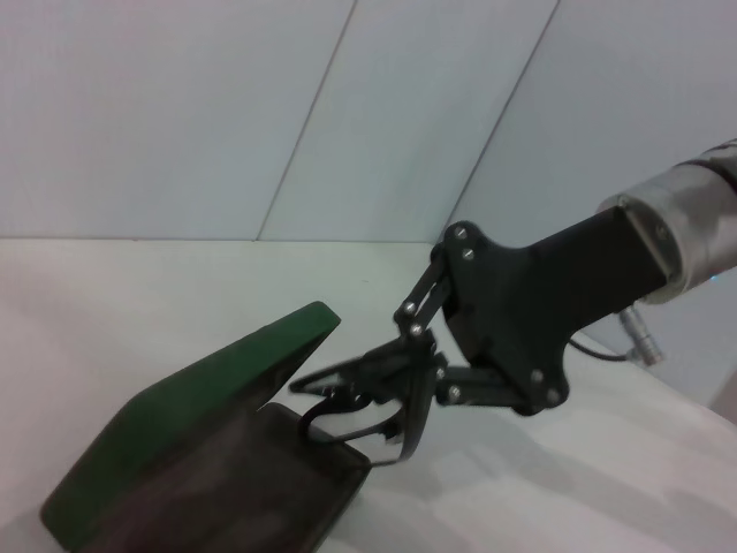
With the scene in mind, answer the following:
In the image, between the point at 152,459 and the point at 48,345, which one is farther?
the point at 48,345

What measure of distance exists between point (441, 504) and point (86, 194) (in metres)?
0.295

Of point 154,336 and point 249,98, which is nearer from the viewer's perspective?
point 154,336

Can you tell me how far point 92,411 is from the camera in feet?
1.068

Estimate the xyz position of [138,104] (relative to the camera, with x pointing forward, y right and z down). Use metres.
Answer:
(0.452, -0.142, -0.112)

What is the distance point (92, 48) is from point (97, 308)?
14.9 centimetres

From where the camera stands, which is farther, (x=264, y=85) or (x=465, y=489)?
(x=264, y=85)

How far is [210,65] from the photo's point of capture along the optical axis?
48.1 cm

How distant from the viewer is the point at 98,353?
370 millimetres

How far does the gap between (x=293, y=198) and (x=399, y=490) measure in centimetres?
33.2

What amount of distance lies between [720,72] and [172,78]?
0.602 meters

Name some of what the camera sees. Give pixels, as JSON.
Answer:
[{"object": "black glasses", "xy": [346, 404]}]

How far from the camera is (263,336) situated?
27.8 centimetres

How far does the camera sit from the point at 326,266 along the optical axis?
65.9cm

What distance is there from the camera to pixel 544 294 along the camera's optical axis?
0.312 metres

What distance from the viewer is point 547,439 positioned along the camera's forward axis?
20.64 inches

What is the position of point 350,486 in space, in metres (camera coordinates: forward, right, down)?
(0.342, -0.005, 0.101)

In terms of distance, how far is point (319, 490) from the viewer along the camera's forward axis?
33.0 centimetres
